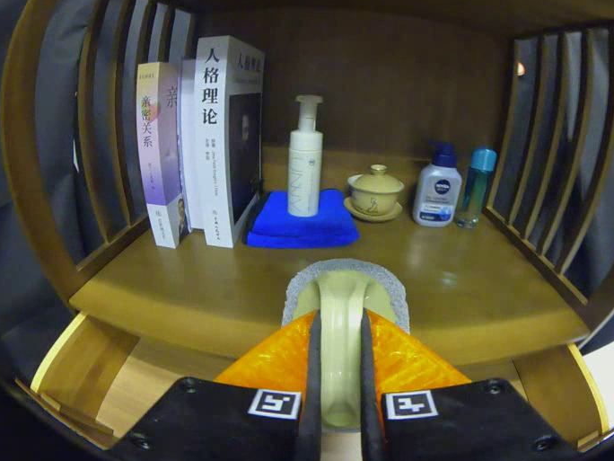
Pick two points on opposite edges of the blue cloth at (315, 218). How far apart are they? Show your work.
Physical size ≈ 12.0 cm
Endpoints: (255, 221), (351, 217)
Size in pixels = √((351 - 255)² + (221 - 217)²) = 96 px
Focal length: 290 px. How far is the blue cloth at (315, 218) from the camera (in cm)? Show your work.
Distance from the camera = focal length × physical size / size in pixels = 290 × 12.0 / 96 = 36.2 cm
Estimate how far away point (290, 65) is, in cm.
40.7
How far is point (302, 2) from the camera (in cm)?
34.3
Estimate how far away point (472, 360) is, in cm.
18.7
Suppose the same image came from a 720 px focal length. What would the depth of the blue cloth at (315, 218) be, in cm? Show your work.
Distance from the camera = focal length × physical size / size in pixels = 720 × 12.0 / 96 = 90.0 cm
